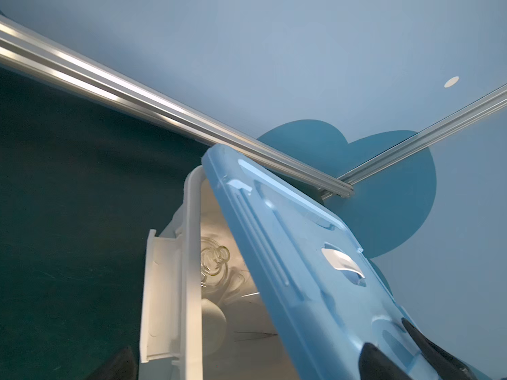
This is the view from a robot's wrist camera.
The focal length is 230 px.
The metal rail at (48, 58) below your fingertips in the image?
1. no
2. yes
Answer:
1
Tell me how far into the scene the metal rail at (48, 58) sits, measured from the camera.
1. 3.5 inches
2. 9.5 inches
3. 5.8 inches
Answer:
2
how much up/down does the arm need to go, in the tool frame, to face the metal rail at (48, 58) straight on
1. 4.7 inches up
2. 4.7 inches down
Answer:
1
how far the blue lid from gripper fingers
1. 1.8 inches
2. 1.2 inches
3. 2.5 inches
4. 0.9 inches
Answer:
1
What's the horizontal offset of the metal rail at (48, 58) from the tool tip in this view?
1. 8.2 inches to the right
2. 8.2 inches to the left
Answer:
2
